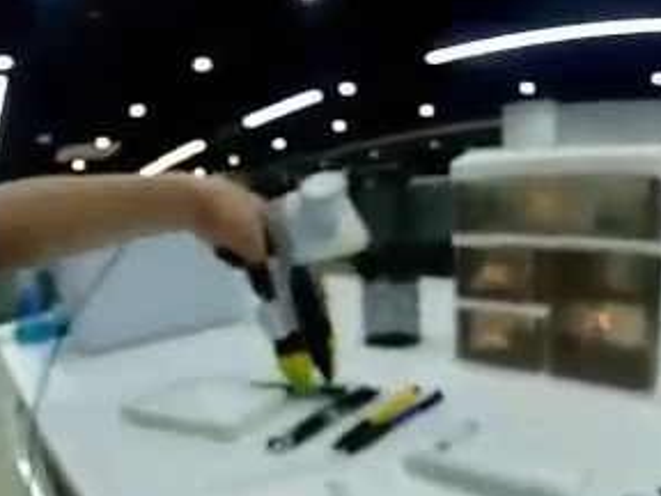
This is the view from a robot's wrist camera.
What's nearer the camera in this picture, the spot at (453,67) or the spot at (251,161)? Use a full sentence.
In the comparison between the spot at (453,67) and the spot at (251,161), the closer to the camera is the spot at (453,67).
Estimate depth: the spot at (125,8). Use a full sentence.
The camera is separated from the spot at (125,8) by 335 cm.
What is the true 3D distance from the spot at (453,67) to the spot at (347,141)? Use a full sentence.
The segment joining the spot at (453,67) and the spot at (347,141) has a length of 157 cm.
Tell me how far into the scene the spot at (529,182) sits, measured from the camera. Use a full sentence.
The spot at (529,182) appears at a camera distance of 44 cm.
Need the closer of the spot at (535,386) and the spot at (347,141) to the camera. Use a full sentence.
Of the two, the spot at (535,386) and the spot at (347,141), the one nearest the camera is the spot at (535,386).
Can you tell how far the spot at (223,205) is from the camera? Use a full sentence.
In camera coordinates, the spot at (223,205) has a depth of 43 cm.
